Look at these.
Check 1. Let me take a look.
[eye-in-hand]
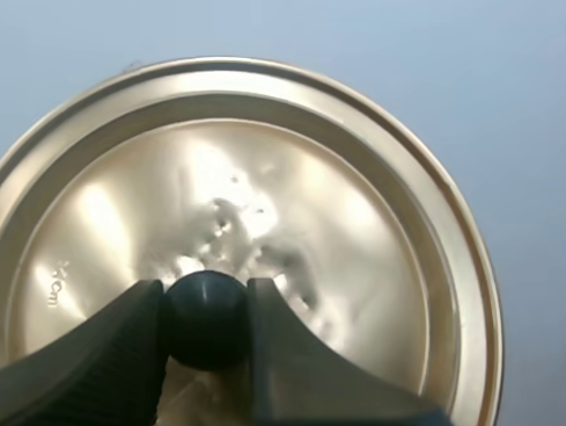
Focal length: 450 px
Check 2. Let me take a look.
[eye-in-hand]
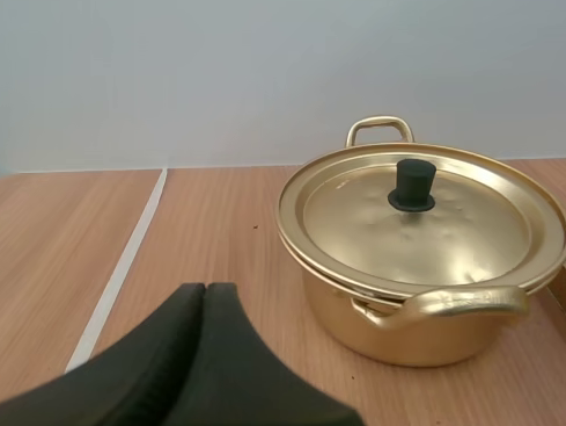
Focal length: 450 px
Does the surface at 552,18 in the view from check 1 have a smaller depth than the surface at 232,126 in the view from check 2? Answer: yes
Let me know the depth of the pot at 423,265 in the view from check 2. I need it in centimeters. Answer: 24.2
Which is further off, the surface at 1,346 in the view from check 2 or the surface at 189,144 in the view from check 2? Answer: surface at 189,144 in the view from check 2
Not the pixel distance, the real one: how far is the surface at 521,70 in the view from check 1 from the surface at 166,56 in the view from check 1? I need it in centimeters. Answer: 29.6
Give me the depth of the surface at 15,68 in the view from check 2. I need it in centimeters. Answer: 44.3
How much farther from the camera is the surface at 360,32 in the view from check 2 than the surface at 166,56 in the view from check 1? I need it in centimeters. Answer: 7.2
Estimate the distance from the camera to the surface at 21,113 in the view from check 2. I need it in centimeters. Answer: 47.1
